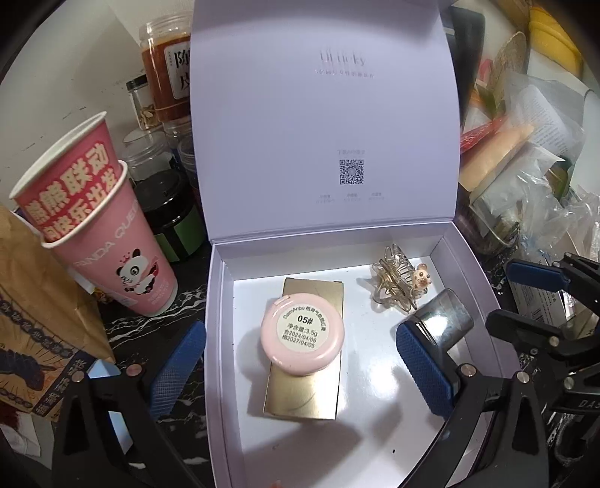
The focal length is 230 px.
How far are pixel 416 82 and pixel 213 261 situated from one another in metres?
0.218

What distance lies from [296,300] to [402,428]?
0.457 feet

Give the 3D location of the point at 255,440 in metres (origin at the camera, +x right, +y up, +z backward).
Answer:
(-0.033, -0.141, -0.129)

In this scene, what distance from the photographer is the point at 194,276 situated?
0.221 metres

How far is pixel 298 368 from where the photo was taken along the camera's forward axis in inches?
4.61

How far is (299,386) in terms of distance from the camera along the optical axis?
0.409 ft

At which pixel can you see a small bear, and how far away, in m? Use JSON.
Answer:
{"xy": [395, 287], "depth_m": 0.185}

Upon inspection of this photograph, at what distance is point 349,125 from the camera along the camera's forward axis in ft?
0.472

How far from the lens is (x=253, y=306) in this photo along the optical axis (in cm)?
19.9

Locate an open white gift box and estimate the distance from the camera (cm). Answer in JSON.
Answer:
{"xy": [219, 338], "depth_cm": 14.9}

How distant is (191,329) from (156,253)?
10.8 centimetres

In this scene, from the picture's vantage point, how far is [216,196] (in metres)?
0.156

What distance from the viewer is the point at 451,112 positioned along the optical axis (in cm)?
14.1

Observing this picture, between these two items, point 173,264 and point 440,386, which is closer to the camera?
point 440,386

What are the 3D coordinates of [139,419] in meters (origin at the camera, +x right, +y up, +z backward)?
(-0.046, -0.048, -0.041)

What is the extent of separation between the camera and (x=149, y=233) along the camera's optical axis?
15.6cm

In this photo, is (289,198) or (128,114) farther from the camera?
(128,114)

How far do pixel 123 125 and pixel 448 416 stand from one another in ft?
1.470

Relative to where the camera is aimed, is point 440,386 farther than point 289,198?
No

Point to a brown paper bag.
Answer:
(33, 300)

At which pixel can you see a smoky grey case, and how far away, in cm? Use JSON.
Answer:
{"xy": [448, 319], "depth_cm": 15.2}

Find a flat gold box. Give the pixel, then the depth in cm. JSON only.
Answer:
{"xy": [303, 390], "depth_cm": 12.3}

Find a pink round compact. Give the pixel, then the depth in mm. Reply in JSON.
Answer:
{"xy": [303, 333], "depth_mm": 124}
